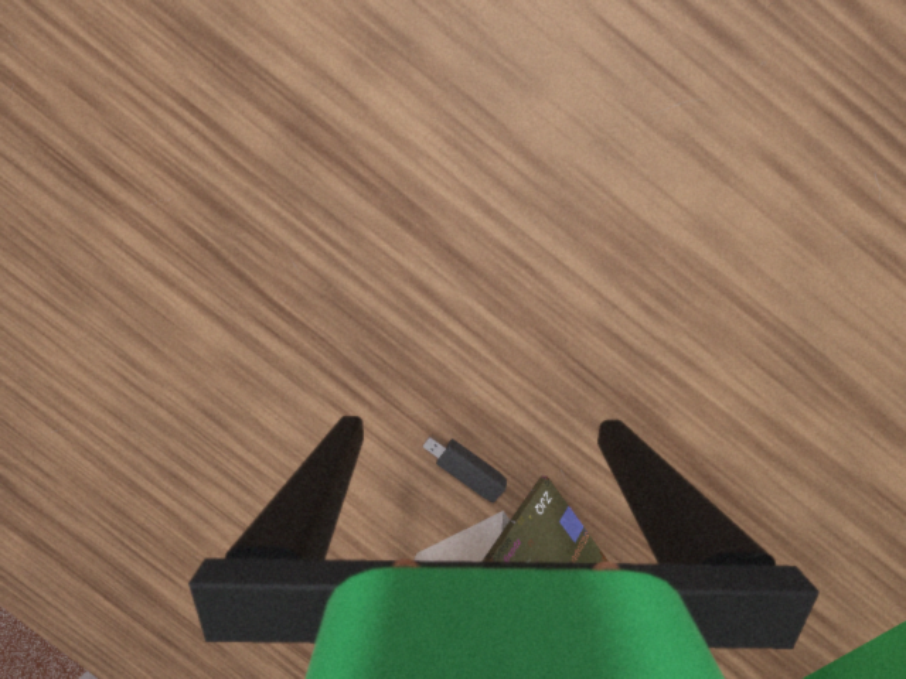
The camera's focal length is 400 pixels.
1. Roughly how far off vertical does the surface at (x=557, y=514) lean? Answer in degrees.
Approx. 38°.
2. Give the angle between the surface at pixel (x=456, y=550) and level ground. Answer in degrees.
Approx. 90°.
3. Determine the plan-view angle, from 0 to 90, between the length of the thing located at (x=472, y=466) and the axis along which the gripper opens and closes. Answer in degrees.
Approx. 33°.
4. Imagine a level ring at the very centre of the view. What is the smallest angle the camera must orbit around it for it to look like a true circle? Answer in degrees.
Approx. 18°.
